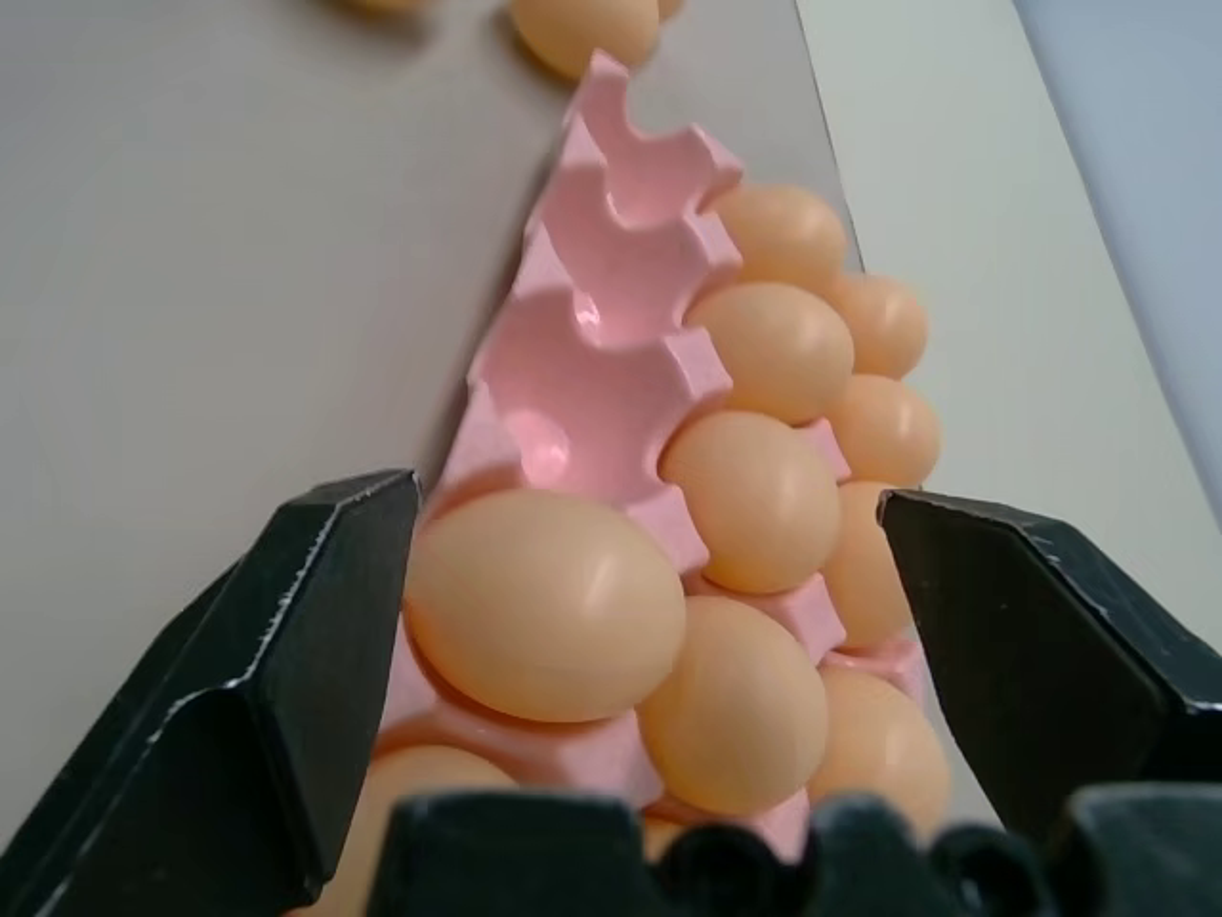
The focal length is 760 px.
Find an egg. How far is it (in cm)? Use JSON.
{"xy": [543, 604], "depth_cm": 11.8}
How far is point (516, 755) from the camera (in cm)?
12.3
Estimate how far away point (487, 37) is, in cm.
22.9
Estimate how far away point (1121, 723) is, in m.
0.06
